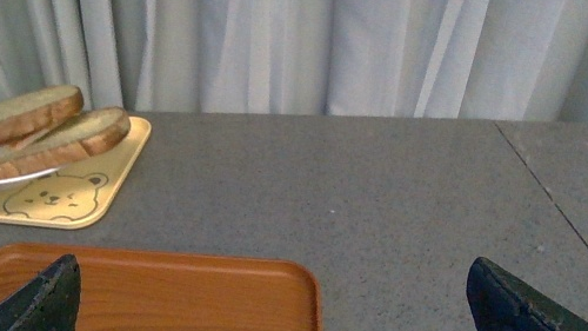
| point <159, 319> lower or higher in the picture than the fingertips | lower |
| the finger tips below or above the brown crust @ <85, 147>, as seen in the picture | below |
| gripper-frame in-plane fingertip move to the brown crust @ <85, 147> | left: 6.2 inches, down: 5.8 inches |
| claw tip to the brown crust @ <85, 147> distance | 15.6 inches |
